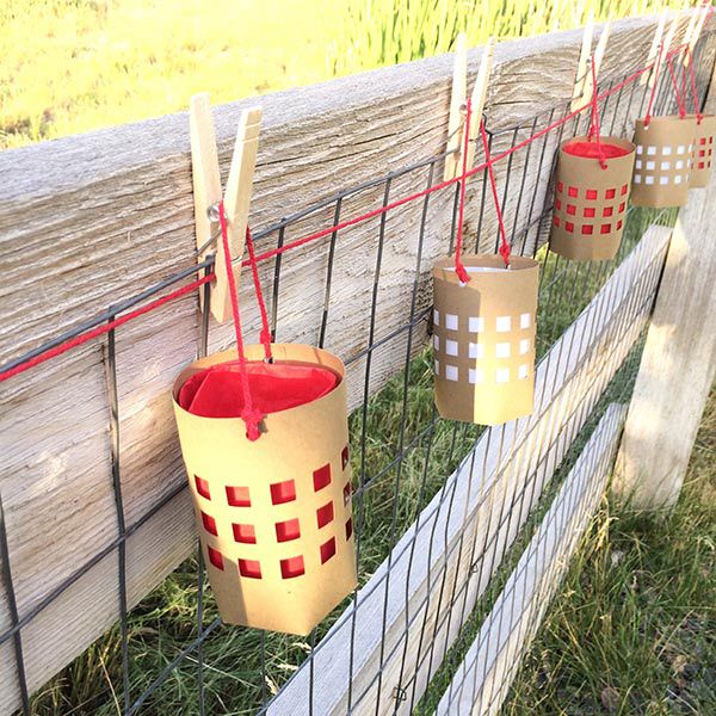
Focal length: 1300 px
The breadth of the paper lantern at x=271, y=485 is about 5.8 cm.
At full length, the red string loop at x=240, y=350 measures close to 8.3 cm.
Judging by eye, the wooden clothespin at x=215, y=191 is 45.7 cm from the camera.
Relative to the camera, the paper lantern at x=271, y=485 sits at a depth of 46.3 cm.
Measured along its longest side, the larger of the paper lantern at x=271, y=485 and the wooden clothespin at x=215, y=191 is the paper lantern.
